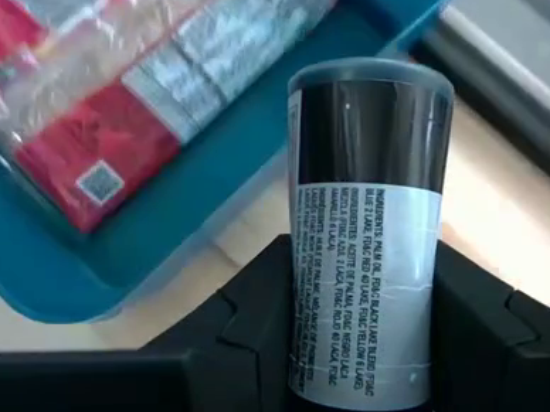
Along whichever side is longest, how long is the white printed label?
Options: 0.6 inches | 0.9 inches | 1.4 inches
1.4 inches
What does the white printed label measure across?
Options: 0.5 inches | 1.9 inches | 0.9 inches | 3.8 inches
0.9 inches
